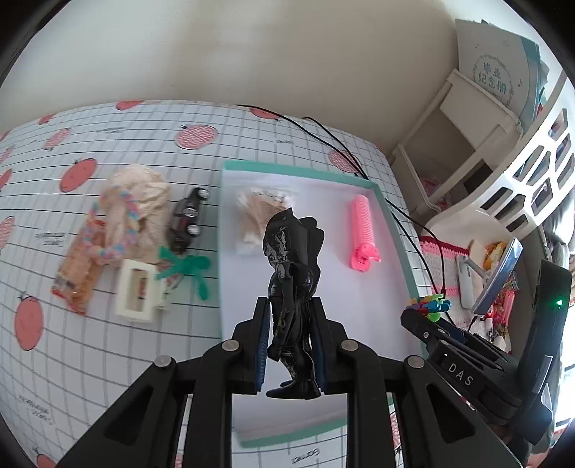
Need the camera-distance difference: the spot at (392, 136) minus the spot at (182, 288). (in inches) Leave out the unit.
11.4
For the spot at (210, 143) and the spot at (341, 434), which is farther from the camera?
spot at (210, 143)
Estimate the real-world distance between the spot at (341, 434) and the spot at (123, 131). (in inches) Leave out the unit.
20.4
